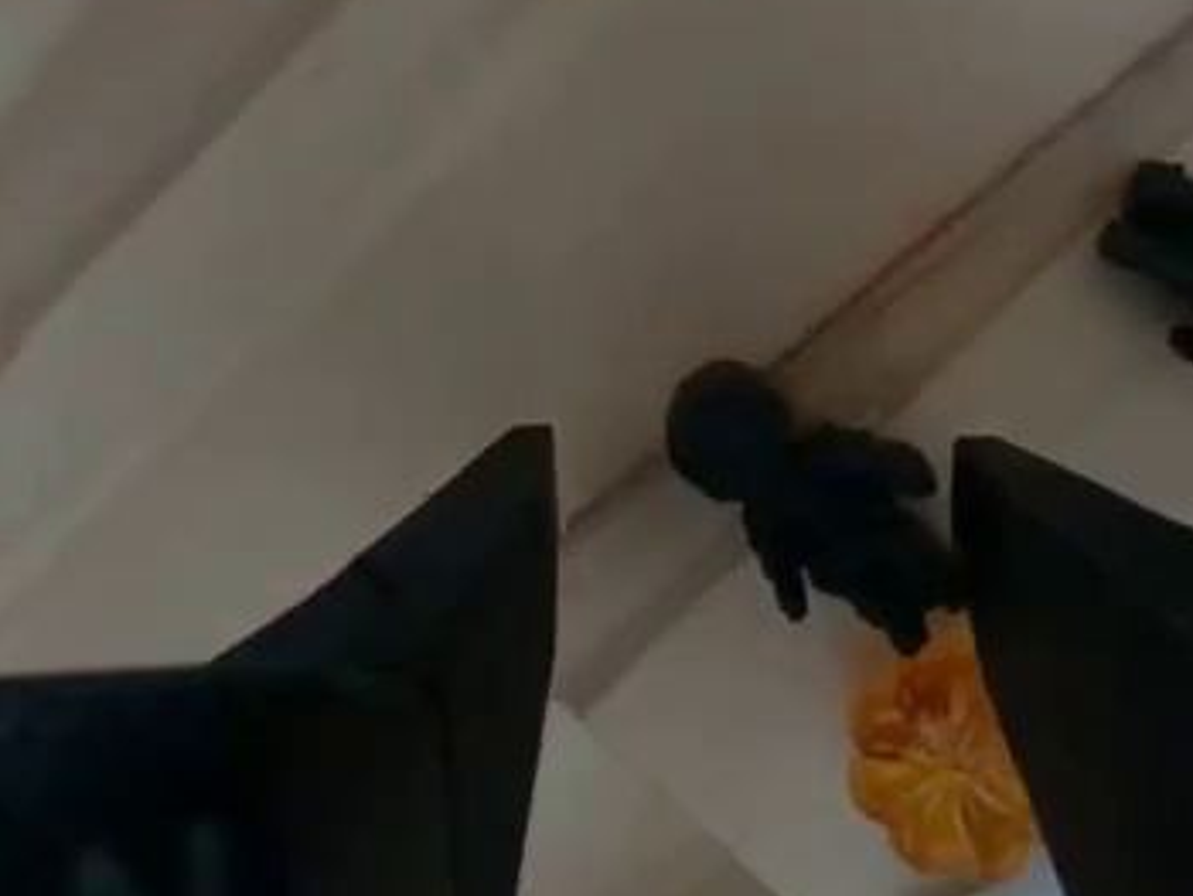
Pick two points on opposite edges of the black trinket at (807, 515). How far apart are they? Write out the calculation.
True size ≈ 1.8 cm
Edge pixels: (770, 592), (851, 426)
Size in the image = √((851 - 770)² + (592 - 426)²) = 185 px
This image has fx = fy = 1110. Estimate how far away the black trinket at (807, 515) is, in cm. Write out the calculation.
Depth = focal length × true size / size in the image = 1110 × 1.8 / 185 = 10.8 cm
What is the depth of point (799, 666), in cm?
11.9
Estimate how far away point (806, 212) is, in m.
0.109
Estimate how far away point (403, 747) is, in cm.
5.9
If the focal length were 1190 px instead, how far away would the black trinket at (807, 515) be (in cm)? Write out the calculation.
Depth = focal length × true size / size in the image = 1190 × 1.8 / 185 = 11.6 cm
